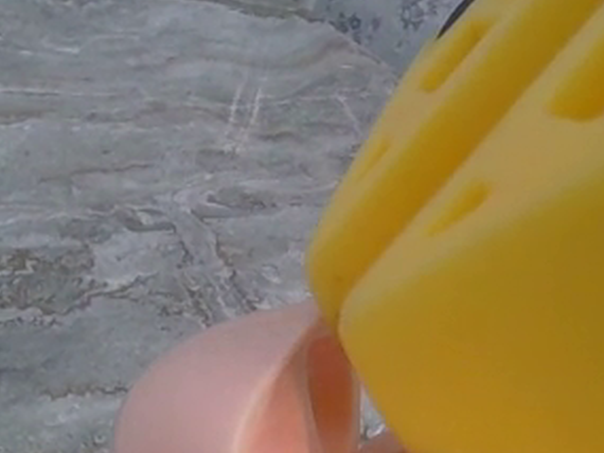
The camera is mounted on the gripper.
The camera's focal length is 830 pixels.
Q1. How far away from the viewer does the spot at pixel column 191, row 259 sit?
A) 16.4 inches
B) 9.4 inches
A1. A

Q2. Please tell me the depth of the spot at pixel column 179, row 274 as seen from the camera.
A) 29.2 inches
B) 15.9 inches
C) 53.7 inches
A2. B

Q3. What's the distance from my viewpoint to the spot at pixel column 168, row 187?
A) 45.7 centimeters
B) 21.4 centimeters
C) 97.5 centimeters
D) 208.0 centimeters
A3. A

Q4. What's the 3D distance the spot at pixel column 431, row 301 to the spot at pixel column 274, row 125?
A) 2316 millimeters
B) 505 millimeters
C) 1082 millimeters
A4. B

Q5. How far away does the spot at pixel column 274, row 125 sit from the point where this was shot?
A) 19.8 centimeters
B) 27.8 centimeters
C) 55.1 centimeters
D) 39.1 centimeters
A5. C

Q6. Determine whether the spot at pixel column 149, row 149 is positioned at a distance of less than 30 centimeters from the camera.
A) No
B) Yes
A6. A

